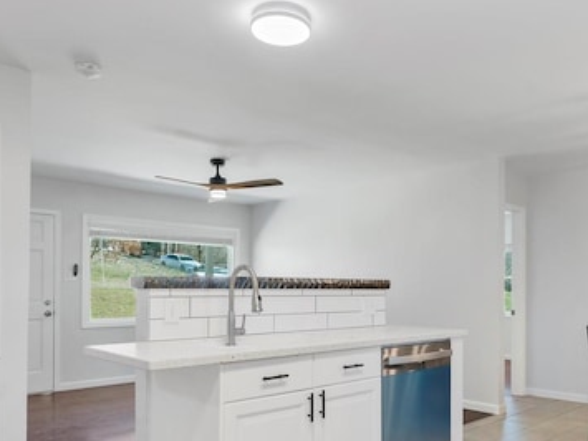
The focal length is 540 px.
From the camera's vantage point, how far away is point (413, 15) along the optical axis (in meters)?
2.68

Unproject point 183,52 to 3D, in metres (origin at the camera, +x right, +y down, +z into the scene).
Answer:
(-0.60, -0.92, 3.23)

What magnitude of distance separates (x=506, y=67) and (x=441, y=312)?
9.78 feet

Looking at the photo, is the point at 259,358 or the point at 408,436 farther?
the point at 408,436

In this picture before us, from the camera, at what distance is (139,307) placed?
271cm

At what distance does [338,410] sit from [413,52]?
6.47 feet

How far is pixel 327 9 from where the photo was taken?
2669 mm

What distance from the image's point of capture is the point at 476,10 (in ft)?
8.52

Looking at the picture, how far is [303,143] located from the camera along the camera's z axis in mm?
5158

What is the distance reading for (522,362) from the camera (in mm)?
5776

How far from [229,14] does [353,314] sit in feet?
6.15

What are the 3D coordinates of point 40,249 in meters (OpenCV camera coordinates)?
(-2.94, 0.37, 6.73)

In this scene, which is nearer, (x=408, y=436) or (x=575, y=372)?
(x=408, y=436)

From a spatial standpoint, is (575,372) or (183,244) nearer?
(575,372)

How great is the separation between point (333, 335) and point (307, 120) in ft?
6.90

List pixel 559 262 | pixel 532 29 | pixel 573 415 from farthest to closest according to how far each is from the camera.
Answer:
pixel 559 262, pixel 573 415, pixel 532 29

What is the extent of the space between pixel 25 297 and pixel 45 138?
223 cm

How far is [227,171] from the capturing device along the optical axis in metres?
6.45

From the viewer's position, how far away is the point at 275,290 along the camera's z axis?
306 centimetres

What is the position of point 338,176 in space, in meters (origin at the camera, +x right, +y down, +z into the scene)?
(0.54, -0.50, 6.43)

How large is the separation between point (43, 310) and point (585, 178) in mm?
6289

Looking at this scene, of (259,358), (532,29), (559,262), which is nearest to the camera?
(259,358)

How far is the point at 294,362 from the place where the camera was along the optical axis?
2417 millimetres
